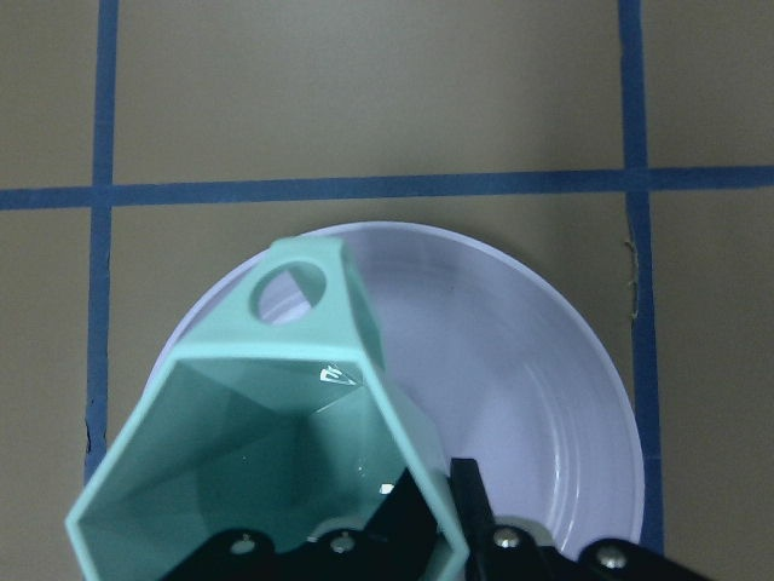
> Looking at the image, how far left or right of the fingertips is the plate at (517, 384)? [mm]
40 right
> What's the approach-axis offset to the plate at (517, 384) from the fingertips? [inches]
3.0
